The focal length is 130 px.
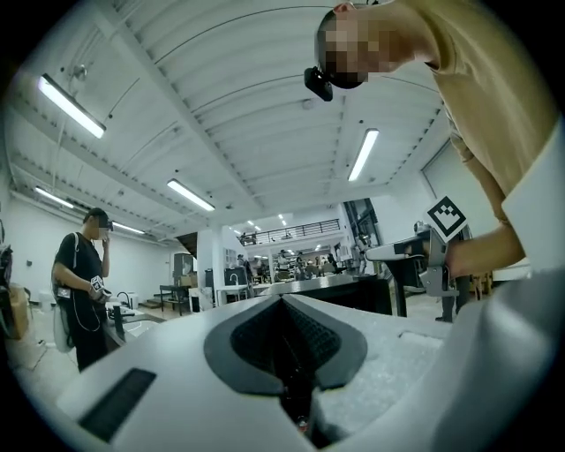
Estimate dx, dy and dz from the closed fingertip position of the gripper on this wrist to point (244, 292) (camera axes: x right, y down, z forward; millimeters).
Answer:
(-1110, 1884, 3434)

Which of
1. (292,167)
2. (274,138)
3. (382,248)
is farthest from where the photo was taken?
(292,167)

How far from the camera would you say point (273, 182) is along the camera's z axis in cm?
289.0

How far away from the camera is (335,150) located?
7.104ft

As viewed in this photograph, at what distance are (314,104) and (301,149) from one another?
0.799 m

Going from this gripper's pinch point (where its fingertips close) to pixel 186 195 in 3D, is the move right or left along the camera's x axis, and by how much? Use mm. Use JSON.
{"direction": "left", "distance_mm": 1869}

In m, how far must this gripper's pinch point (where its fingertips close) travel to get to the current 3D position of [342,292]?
0.355

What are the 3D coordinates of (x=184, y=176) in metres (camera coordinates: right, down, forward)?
(-1.901, -0.972, 2.149)

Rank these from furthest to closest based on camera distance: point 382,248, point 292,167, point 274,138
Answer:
1. point 292,167
2. point 274,138
3. point 382,248

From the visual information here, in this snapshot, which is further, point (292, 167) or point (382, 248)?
point (292, 167)

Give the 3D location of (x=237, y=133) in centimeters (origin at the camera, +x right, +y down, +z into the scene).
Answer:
(-63.6, -133.4, 163.9)

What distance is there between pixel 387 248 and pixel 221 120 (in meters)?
2.111

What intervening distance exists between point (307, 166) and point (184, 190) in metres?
2.424

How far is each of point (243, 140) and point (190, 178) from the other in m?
1.373

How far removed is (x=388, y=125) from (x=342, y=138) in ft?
3.066

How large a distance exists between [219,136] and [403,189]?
14.531ft

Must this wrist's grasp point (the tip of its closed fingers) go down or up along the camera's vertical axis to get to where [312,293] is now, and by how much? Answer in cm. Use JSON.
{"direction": "down", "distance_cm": 13.5}

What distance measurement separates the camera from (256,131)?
1654 mm

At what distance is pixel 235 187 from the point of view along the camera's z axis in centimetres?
281.3

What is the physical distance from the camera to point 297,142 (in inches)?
76.66

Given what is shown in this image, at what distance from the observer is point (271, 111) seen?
140.4 cm

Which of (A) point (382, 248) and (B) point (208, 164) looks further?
(B) point (208, 164)

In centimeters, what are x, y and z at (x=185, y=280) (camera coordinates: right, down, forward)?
(-314.4, 177.7, 361.3)

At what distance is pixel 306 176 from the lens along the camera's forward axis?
9.257 ft

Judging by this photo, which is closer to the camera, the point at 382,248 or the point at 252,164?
the point at 382,248

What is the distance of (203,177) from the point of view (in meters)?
2.307

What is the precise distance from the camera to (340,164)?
2478 mm
